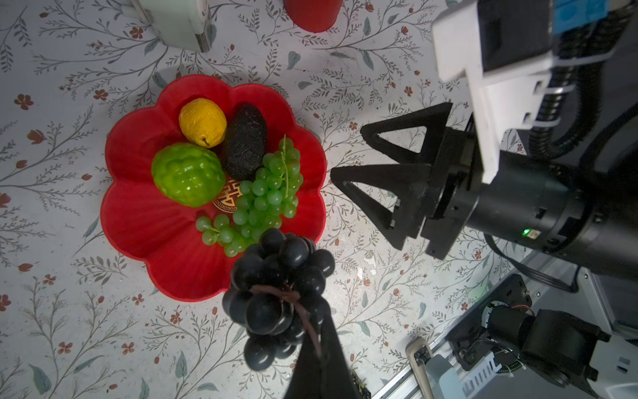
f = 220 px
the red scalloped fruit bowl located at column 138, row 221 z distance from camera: 26 centimeters
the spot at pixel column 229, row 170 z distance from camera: 27 centimeters
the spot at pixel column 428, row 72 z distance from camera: 42 centimeters
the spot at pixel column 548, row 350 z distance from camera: 31 centimeters
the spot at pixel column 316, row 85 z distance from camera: 36 centimeters
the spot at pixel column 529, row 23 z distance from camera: 9 centimeters
